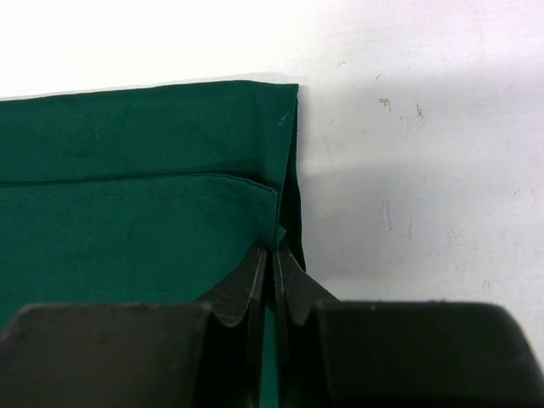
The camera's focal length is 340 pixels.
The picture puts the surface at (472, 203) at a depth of 15.8 cm.
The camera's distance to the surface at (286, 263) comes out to 11.2 cm.
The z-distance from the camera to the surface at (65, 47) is 15.9 cm.
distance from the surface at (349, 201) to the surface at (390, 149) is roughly 3.1 cm
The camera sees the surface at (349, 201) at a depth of 16.2 cm.
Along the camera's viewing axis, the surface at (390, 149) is 15.7 cm out.
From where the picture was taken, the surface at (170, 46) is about 15.6 cm away.
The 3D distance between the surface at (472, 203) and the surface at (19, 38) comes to 23.1 cm.
